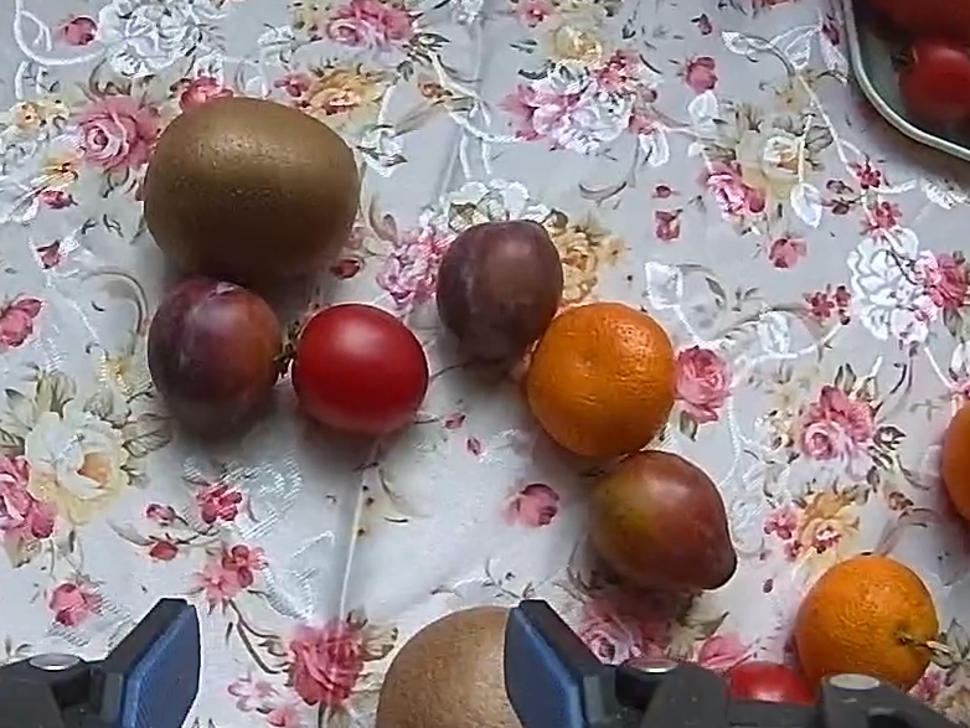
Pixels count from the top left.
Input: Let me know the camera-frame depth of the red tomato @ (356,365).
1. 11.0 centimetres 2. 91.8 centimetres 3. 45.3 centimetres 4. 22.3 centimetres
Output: 4.
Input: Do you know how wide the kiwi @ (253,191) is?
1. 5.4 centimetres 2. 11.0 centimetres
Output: 1.
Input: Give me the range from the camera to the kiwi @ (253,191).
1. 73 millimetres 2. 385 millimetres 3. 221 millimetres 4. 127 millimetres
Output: 3.
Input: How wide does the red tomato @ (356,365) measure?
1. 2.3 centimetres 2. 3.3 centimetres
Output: 2.
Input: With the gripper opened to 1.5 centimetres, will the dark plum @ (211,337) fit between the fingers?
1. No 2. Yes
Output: 1.
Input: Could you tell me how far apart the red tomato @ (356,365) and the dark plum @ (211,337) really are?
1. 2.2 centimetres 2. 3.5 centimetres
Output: 2.
